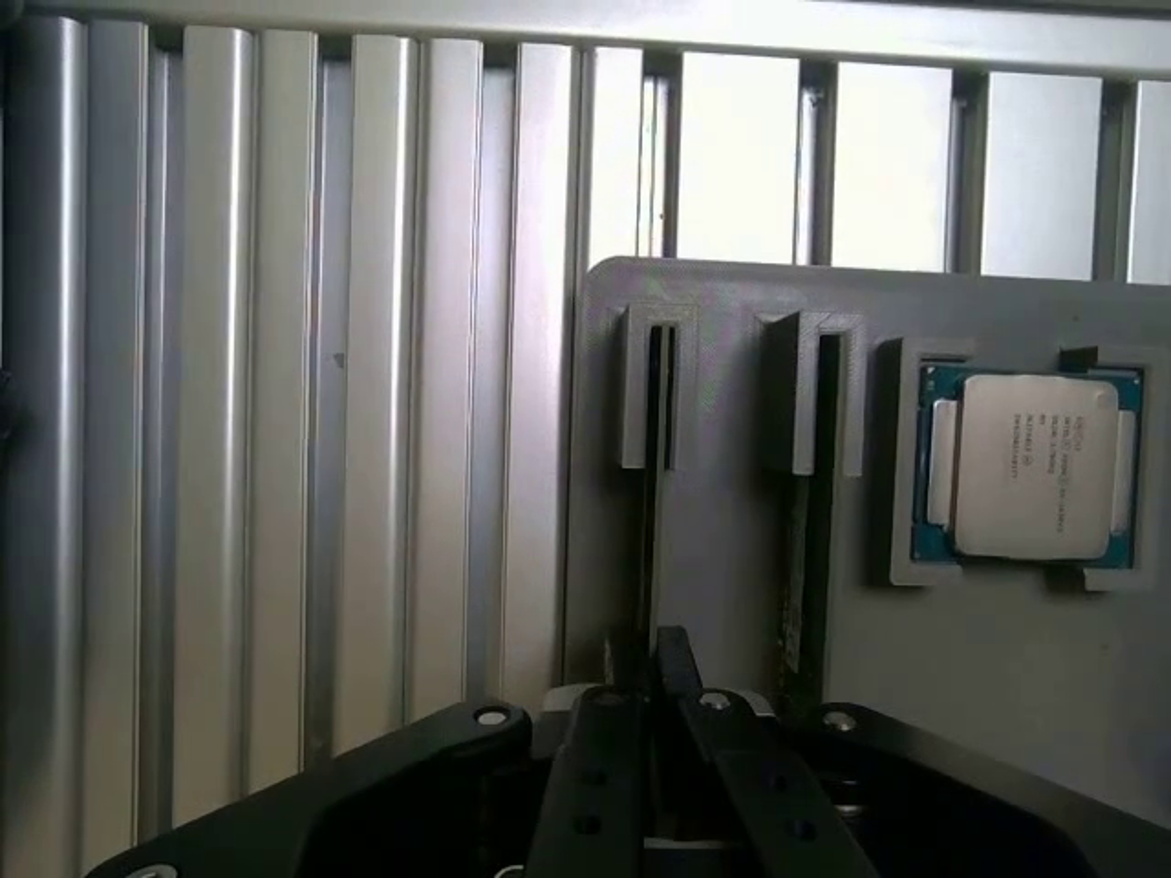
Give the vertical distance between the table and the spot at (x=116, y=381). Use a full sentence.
Measured up from the table, the spot at (x=116, y=381) is at 0.0 cm.

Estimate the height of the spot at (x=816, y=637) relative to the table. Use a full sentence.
The spot at (x=816, y=637) is 2.9 cm above the table.

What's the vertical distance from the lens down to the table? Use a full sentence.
The lens's height over the table is 18.0 cm.

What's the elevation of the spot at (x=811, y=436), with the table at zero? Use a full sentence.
Relative to the table, the height of the spot at (x=811, y=436) is 3.0 cm.

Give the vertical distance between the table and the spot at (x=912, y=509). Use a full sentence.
The spot at (x=912, y=509) is 1.7 cm above the table.

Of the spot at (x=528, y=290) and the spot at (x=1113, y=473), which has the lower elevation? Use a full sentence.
The one that's lower is the spot at (x=528, y=290).

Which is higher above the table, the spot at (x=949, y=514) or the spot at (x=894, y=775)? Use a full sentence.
Of the spot at (x=949, y=514) and the spot at (x=894, y=775), the spot at (x=894, y=775) is higher.

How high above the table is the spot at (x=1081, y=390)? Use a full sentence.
Measured up from the table, the spot at (x=1081, y=390) is at 2.2 cm.

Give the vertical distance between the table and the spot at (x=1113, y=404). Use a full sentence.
The spot at (x=1113, y=404) is 2.1 cm above the table.

